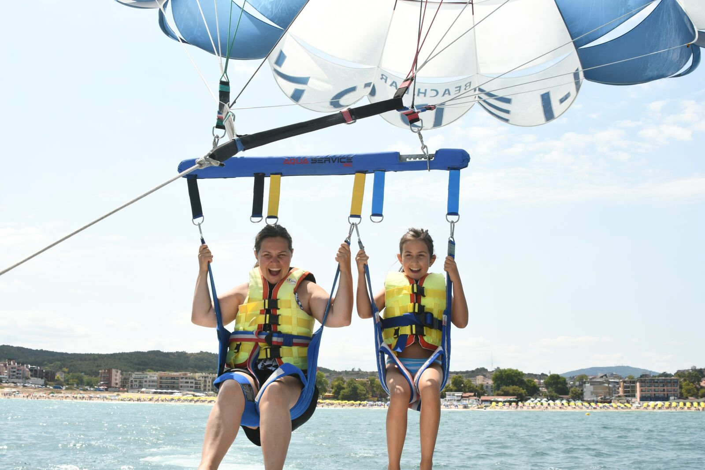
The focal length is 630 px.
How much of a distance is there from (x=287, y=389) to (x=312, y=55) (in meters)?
3.94

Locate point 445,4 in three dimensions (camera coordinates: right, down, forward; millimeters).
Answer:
(962, -2390, 6496)

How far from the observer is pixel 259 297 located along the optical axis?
3447 millimetres

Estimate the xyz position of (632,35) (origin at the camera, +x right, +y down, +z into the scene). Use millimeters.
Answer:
(2509, -1795, 5621)

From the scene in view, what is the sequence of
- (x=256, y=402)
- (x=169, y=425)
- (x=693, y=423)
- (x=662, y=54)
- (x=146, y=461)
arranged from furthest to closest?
(x=693, y=423), (x=169, y=425), (x=146, y=461), (x=662, y=54), (x=256, y=402)

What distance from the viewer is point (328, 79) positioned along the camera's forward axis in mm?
5961

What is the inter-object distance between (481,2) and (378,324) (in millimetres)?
4022

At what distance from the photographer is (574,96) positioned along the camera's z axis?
5.84 metres

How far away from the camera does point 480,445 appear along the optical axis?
784 inches

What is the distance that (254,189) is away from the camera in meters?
3.82

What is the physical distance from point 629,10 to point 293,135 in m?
3.71

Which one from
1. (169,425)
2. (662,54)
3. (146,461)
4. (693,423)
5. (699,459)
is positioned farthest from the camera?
(693,423)

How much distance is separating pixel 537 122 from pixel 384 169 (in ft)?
9.28

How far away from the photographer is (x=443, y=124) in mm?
6250

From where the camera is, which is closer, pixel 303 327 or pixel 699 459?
pixel 303 327

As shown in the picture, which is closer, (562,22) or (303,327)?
(303,327)

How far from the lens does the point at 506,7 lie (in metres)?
6.16

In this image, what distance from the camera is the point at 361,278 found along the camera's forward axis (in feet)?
11.6

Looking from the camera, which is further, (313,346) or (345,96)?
(345,96)

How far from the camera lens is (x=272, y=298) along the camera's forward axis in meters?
3.41

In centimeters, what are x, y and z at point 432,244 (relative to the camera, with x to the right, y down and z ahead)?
(50, 6, 390)

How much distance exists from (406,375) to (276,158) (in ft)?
4.90

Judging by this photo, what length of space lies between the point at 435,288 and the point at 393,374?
0.63 metres
